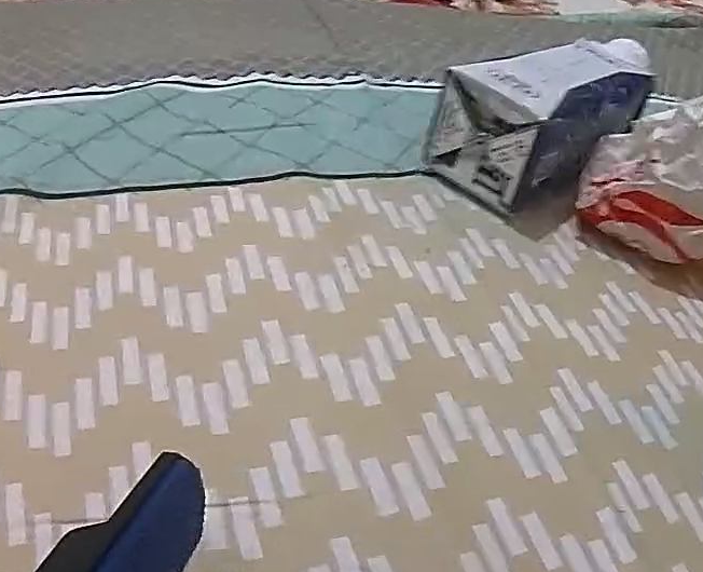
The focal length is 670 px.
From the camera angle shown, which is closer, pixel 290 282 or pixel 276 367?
pixel 276 367

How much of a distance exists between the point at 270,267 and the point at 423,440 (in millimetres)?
76

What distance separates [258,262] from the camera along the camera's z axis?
21.0 centimetres

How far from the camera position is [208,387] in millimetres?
173

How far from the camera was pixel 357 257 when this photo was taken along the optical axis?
21.9cm

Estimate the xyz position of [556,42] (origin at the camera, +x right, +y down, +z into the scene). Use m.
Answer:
(0.145, -0.179, 0.442)

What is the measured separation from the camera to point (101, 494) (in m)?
0.14

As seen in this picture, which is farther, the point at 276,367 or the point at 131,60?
the point at 131,60

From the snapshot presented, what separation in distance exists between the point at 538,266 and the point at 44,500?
0.581 ft

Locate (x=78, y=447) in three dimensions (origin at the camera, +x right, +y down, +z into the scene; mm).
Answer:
(-70, 39, 153)

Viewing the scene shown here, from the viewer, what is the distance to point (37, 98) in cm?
27.1

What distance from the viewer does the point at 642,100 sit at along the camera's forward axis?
11.27 inches

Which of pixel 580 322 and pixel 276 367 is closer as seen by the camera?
pixel 276 367

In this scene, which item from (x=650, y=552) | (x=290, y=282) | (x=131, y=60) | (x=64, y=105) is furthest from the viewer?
(x=131, y=60)

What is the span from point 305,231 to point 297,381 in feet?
0.21

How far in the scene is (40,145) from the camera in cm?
24.2

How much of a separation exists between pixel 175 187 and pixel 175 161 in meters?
0.02

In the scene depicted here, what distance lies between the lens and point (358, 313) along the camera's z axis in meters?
0.20

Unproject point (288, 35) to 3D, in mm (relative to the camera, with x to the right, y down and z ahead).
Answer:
(-40, -143, 362)

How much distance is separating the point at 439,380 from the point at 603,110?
0.14 m

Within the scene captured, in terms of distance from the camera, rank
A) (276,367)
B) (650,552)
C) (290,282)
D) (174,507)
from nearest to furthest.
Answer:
(174,507)
(650,552)
(276,367)
(290,282)

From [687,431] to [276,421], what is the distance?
0.12m

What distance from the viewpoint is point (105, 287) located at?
7.60 inches
